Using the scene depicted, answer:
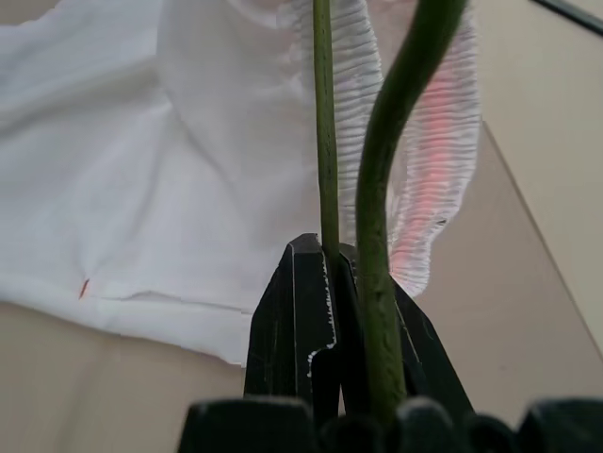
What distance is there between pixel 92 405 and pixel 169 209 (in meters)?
0.10

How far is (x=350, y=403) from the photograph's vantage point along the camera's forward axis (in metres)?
0.06

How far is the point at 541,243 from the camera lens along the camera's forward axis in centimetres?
28.4

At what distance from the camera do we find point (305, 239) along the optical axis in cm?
8.1

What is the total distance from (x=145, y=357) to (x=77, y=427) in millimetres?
41

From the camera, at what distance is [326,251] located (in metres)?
0.08

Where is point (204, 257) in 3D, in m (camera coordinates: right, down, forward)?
(-0.053, 0.018, 0.208)

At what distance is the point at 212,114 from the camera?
0.19m

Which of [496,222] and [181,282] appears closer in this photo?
[181,282]

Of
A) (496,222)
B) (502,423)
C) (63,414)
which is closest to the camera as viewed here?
(502,423)

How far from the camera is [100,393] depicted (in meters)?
0.18

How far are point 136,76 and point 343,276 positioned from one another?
0.22 meters

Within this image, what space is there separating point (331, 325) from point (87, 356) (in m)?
0.17

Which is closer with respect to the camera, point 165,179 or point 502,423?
point 502,423

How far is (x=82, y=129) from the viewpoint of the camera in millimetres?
214

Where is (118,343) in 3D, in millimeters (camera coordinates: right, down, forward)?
(-92, 60, 187)

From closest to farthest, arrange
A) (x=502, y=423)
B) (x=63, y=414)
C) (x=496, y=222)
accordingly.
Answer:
(x=502, y=423) → (x=63, y=414) → (x=496, y=222)

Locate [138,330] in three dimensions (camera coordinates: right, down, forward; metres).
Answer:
(-0.082, 0.053, 0.186)

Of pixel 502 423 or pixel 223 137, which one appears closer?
pixel 502 423

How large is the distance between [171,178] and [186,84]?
0.06 metres

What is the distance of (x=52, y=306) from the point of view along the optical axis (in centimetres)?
17.8

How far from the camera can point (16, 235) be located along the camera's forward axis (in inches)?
7.27
